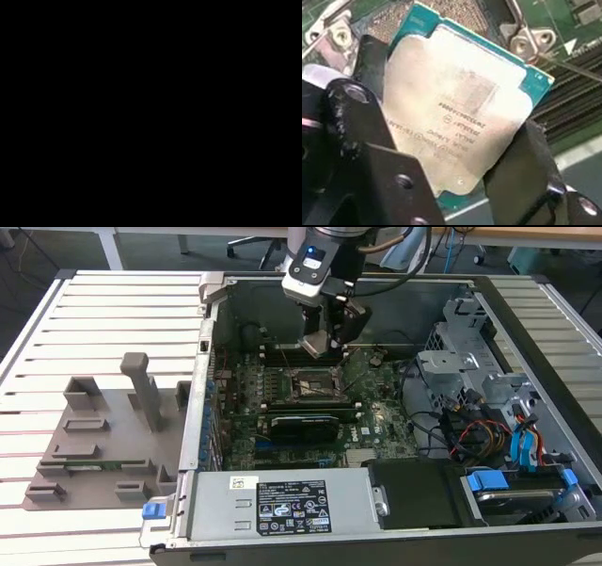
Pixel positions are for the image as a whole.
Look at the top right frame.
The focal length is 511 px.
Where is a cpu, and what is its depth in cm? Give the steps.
Pixel: (454, 112)
Endpoints: (384, 71), (509, 143)
Size in the image = √((509 - 384)² + (143 - 71)²) = 144 px
Actual size ≈ 4.1 cm
Depth = focal length · actual size / size in the image = 511 · 4.1 / 144 = 14.5 cm
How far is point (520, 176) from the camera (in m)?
0.136
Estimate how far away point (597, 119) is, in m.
0.265
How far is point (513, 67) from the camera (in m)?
0.138
